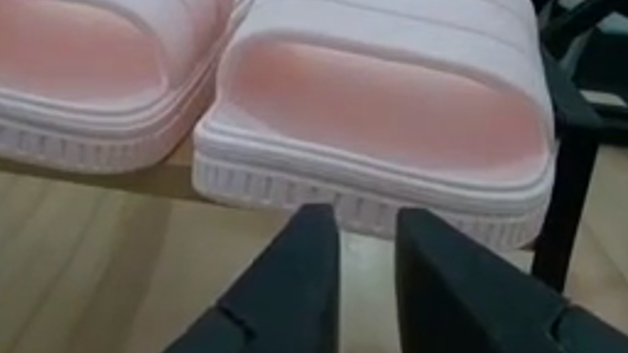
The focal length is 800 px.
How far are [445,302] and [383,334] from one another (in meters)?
0.363

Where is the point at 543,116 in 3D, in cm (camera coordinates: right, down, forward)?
(6.2, -1.6, 21.5)

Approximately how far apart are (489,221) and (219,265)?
287 millimetres

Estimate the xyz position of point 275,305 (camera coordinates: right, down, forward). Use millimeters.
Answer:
(-4, 12, 76)

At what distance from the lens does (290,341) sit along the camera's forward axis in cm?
6.9

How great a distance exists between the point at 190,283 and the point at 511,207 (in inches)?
10.98

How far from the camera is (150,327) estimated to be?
413 millimetres

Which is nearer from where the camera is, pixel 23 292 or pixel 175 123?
pixel 175 123

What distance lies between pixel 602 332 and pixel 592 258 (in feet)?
1.685

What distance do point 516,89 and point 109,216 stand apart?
1.156ft

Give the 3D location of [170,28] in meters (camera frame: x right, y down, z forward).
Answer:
(-0.043, -0.044, 0.233)

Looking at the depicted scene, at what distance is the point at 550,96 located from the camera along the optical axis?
0.237 m

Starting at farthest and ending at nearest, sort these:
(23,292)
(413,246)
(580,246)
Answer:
1. (580,246)
2. (23,292)
3. (413,246)

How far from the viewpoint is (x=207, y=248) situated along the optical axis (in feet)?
1.613

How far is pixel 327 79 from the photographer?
0.214 m

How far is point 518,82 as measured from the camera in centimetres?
21.5

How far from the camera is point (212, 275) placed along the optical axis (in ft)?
1.522

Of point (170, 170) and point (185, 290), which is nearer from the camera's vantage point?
point (170, 170)

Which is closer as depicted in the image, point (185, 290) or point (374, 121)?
point (374, 121)

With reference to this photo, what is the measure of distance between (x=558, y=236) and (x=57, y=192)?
37.5cm

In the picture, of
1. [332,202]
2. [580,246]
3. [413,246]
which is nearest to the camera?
[413,246]

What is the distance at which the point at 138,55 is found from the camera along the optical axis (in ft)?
0.745

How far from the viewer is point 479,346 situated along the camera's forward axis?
0.074 metres
